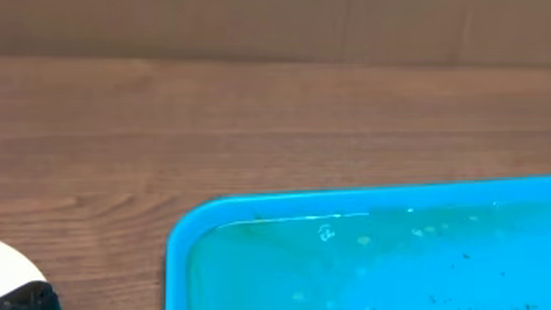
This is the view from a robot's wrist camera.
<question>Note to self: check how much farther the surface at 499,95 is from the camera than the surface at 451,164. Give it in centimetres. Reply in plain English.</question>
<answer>Seen from the camera, the surface at 499,95 lies further off than the surface at 451,164 by about 12.6 centimetres.</answer>
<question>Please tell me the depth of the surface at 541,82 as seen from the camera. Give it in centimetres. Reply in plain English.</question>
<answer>The surface at 541,82 lies at roughly 62.0 centimetres from the camera.</answer>
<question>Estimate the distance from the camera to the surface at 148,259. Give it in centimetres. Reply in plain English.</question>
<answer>The distance between the camera and the surface at 148,259 comes out to 34.5 centimetres.</answer>
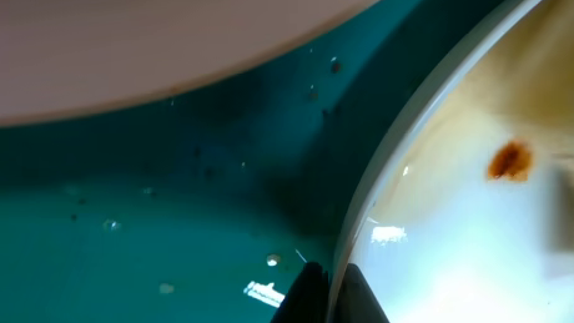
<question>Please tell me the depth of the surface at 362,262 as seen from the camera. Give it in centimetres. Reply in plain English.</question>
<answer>The surface at 362,262 lies at roughly 10.4 centimetres from the camera.</answer>
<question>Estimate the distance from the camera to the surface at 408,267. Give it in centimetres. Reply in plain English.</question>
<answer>The distance between the camera and the surface at 408,267 comes out to 11.0 centimetres.</answer>
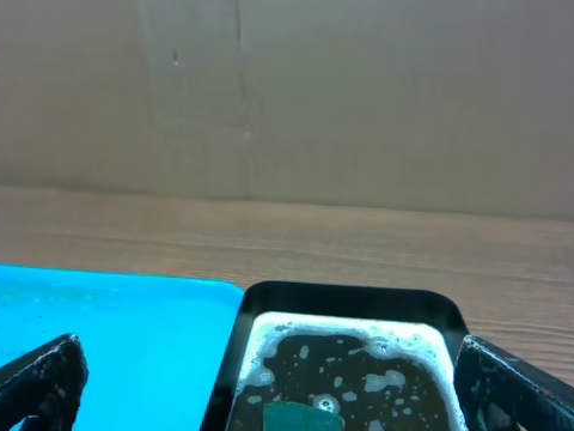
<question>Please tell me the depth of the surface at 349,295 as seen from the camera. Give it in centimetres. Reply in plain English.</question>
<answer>The surface at 349,295 lies at roughly 37.1 centimetres from the camera.</answer>
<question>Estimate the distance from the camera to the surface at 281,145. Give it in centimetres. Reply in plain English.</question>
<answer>The distance between the camera and the surface at 281,145 comes out to 60.9 centimetres.</answer>
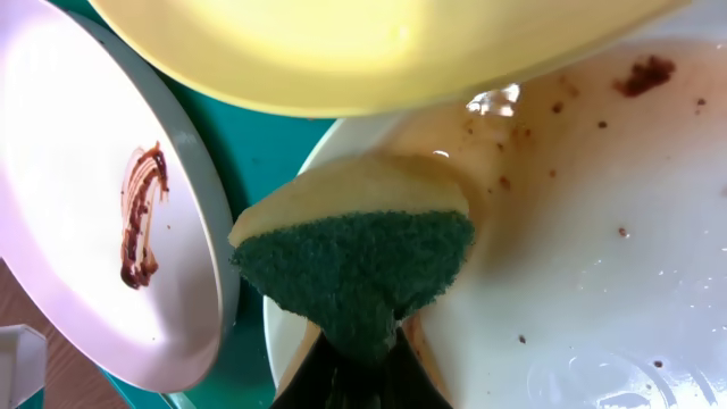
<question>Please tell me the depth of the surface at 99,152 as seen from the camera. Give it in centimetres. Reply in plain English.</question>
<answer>The surface at 99,152 lies at roughly 16.2 centimetres from the camera.</answer>
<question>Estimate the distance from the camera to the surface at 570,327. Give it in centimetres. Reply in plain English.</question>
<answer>The distance between the camera and the surface at 570,327 comes out to 10.0 centimetres.</answer>
